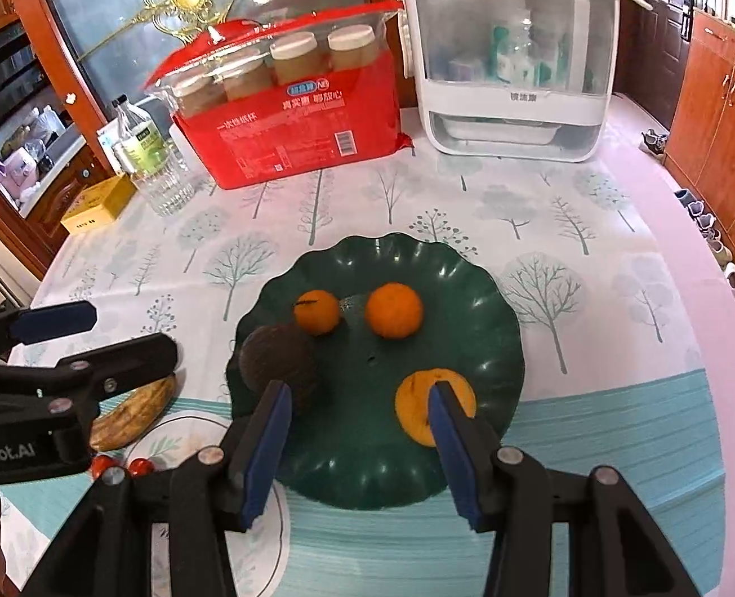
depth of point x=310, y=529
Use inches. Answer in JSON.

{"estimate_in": 8.4}

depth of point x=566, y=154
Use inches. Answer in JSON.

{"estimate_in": 15.2}

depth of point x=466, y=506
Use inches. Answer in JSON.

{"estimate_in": 2.8}

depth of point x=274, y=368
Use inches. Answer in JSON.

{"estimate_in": 9.4}

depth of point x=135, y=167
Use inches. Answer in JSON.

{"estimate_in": 20.8}

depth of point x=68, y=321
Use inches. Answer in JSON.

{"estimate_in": 5.5}

